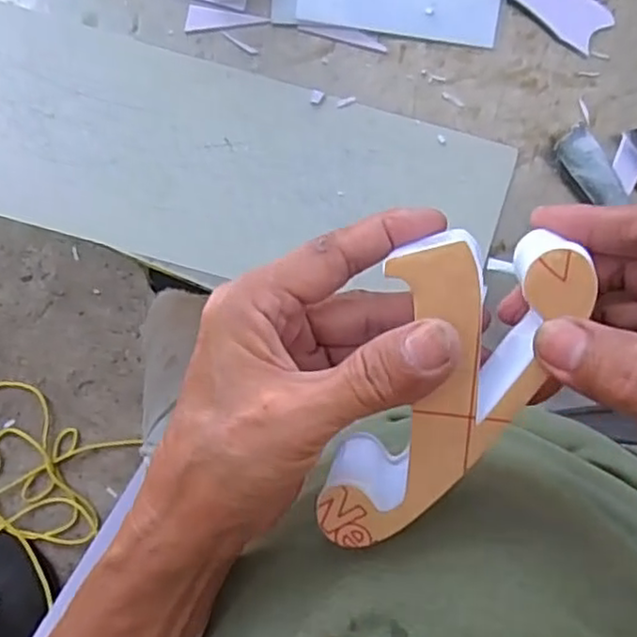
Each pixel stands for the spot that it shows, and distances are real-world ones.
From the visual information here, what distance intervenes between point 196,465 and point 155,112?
0.305 meters

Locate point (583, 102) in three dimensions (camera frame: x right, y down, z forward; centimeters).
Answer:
(17.9, -14.6, 45.2)

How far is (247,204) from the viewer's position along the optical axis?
45.9 cm

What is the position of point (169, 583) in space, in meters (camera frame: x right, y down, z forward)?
(-0.055, 0.097, 0.246)

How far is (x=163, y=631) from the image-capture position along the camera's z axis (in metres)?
0.257

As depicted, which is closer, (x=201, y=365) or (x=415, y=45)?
(x=201, y=365)

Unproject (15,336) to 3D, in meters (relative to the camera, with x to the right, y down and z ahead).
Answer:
(-0.568, 0.034, 1.255)

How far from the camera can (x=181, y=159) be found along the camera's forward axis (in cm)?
45.9

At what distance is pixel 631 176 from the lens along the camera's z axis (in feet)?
1.481

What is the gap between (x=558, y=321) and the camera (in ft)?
0.721

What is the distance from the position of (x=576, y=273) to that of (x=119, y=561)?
189 millimetres

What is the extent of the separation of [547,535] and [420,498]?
0.218 ft

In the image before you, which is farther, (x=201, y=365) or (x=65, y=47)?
(x=65, y=47)

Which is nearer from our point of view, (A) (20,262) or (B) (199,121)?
(B) (199,121)

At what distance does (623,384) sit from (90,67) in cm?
40.1

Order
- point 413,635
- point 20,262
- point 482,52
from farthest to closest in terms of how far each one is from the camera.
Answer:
point 20,262
point 482,52
point 413,635

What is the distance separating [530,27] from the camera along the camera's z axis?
44.7 centimetres

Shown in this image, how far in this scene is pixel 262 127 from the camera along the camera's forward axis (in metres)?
0.456

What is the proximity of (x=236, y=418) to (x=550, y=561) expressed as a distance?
0.139 metres

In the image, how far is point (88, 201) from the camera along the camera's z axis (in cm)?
46.6

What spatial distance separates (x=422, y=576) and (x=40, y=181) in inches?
14.41

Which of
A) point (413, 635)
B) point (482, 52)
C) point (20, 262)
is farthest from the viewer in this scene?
point (20, 262)

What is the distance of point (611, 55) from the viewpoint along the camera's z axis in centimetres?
44.8
